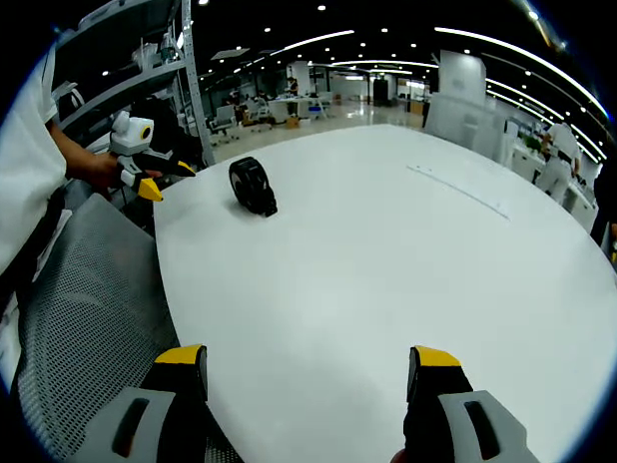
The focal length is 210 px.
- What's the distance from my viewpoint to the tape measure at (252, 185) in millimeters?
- around 316 millimeters
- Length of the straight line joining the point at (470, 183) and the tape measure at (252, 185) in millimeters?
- around 522 millimeters
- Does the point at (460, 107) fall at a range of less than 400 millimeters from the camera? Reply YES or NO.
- NO
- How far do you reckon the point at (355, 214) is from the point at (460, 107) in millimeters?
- around 1064 millimeters
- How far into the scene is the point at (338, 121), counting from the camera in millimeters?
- around 4188 millimeters
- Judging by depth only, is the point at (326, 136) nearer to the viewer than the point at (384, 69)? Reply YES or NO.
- YES
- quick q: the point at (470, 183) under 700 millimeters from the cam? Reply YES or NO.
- YES
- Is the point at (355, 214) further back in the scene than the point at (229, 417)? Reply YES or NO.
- YES
